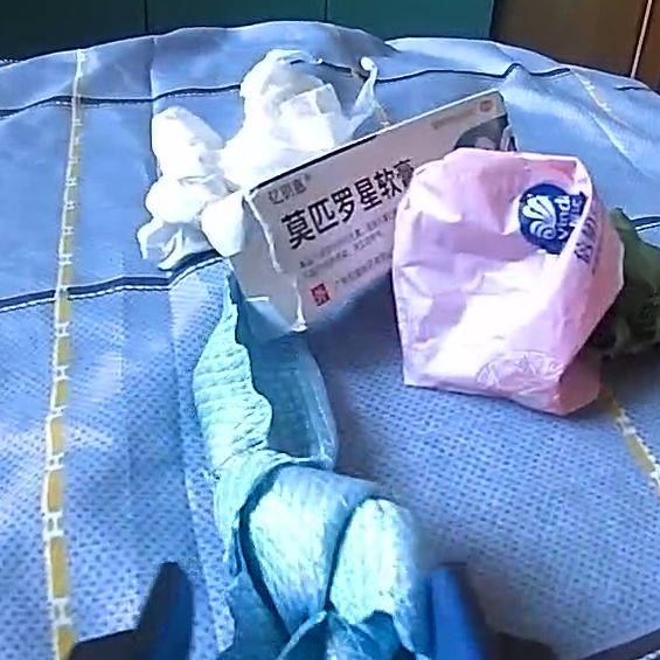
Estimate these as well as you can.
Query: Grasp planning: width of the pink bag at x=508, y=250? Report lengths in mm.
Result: Roughly 62 mm.
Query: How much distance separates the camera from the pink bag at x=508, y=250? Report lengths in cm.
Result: I'd estimate 17 cm.
